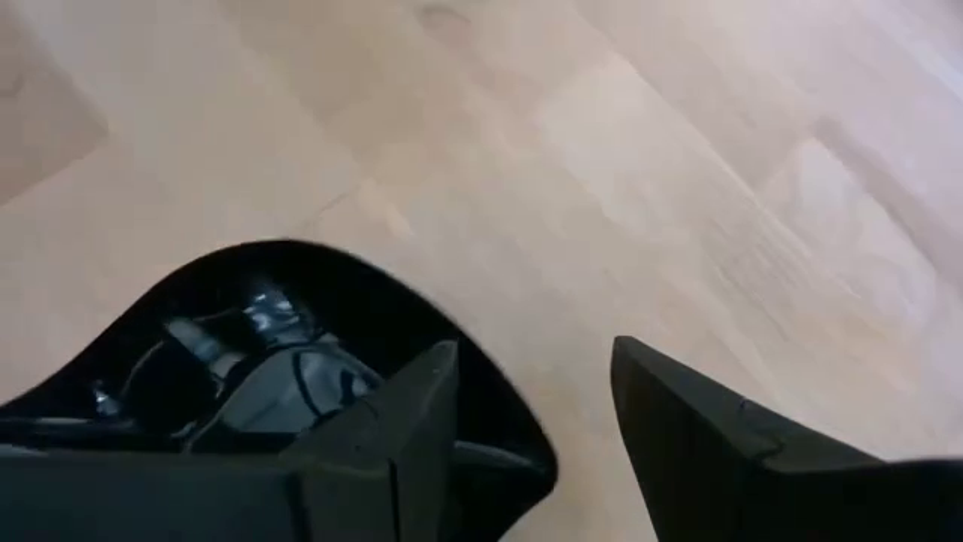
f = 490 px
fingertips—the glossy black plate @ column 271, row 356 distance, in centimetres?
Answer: 6.7 cm.
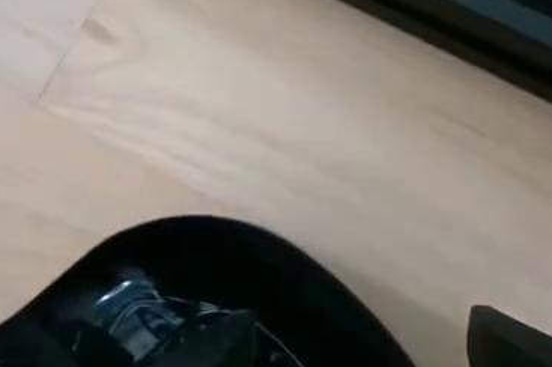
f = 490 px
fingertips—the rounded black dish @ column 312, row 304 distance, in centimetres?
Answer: 1.5 cm.
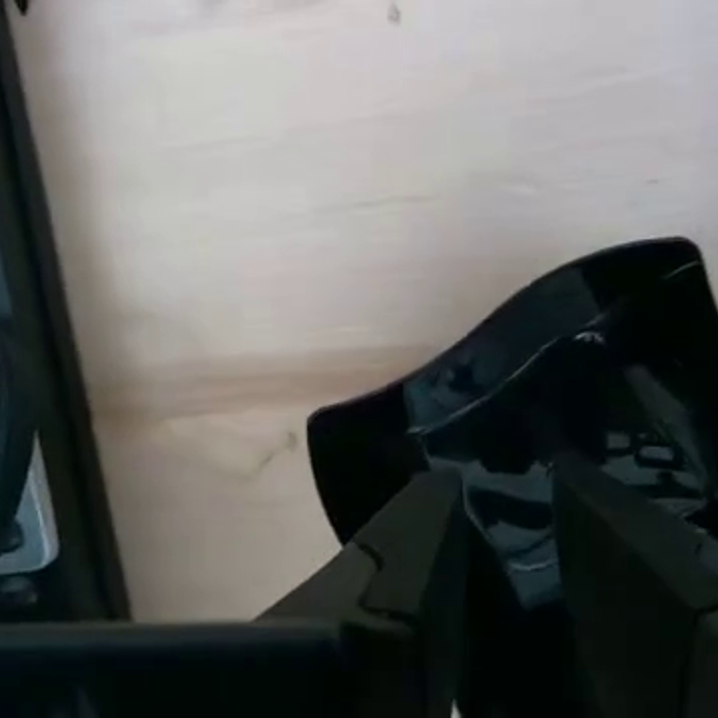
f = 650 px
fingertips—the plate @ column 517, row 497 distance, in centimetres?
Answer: 2.4 cm.
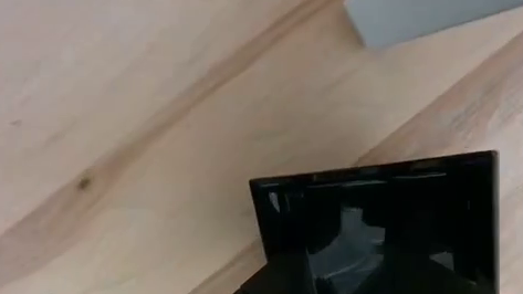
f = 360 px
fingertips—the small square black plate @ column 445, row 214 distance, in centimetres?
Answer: 3.3 cm.
